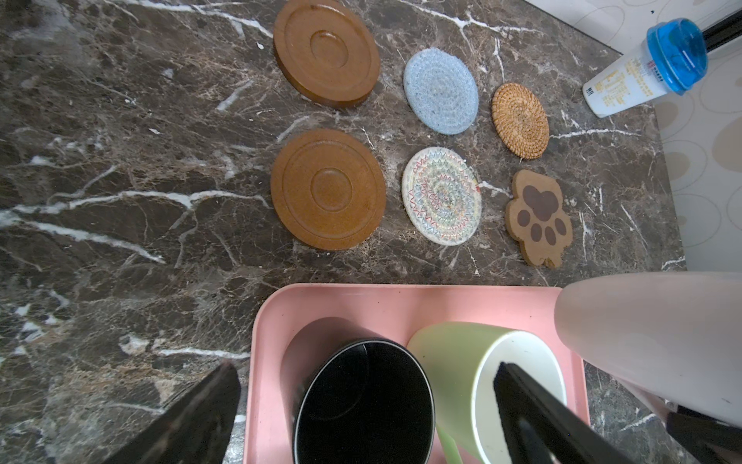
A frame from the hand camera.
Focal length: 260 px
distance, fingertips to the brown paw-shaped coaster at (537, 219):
340 mm
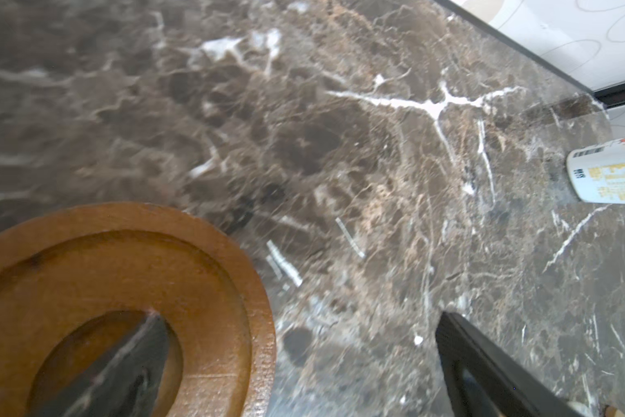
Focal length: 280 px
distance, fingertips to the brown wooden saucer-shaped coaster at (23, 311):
81 mm
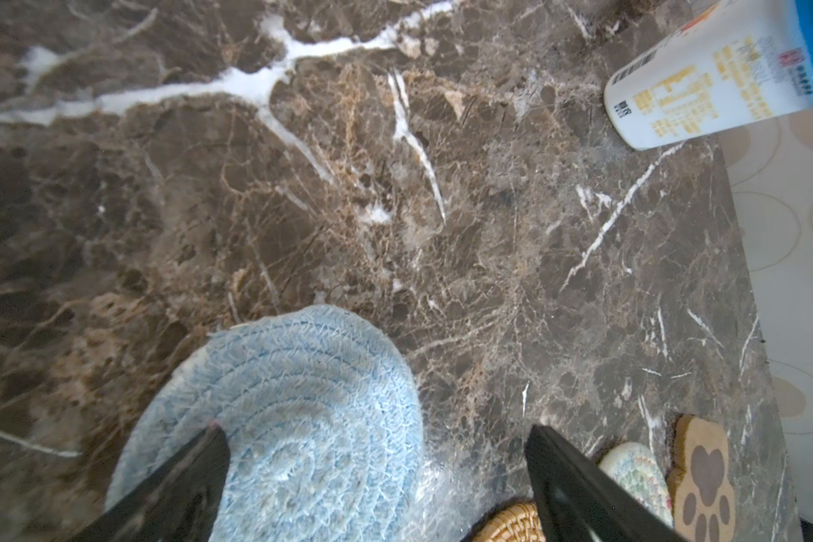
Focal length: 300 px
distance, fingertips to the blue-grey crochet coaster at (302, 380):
34 mm
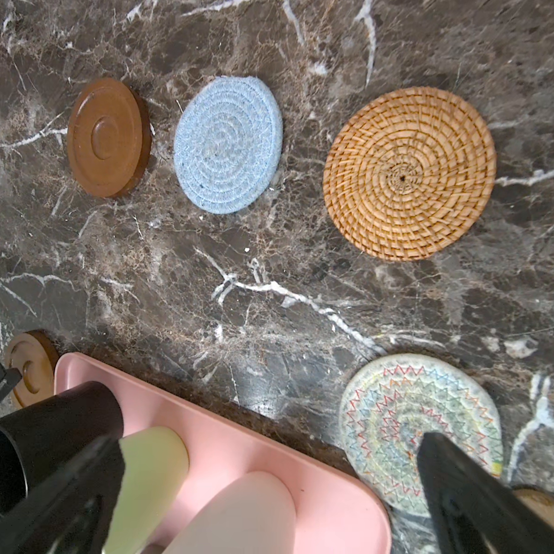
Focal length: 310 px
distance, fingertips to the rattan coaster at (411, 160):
191 mm
